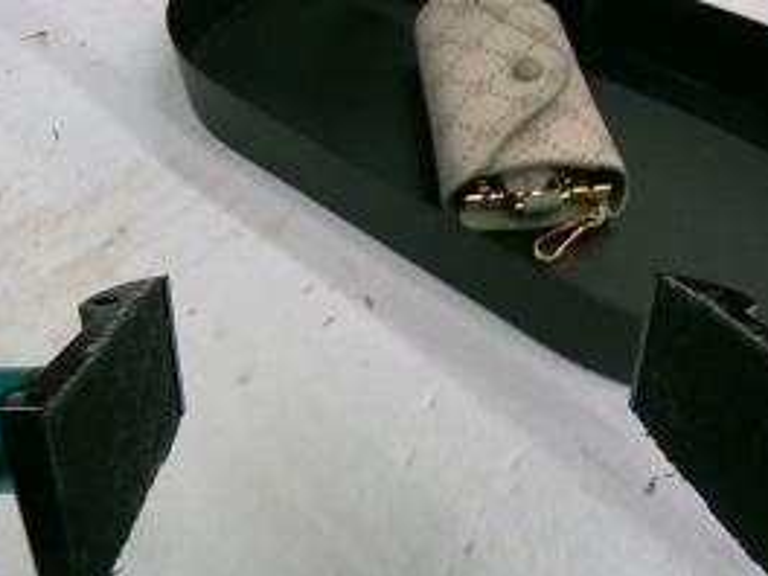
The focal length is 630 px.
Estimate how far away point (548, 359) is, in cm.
18.9
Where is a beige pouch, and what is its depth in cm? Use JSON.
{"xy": [528, 158], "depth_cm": 20.0}
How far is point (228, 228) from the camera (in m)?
0.224
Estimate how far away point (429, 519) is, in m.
0.163
